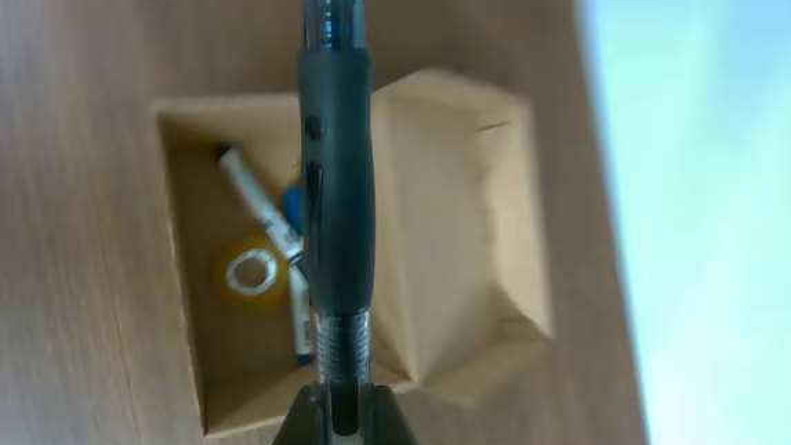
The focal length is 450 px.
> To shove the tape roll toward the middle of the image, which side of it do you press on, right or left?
Left.
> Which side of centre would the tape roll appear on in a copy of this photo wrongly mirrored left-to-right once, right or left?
Right.
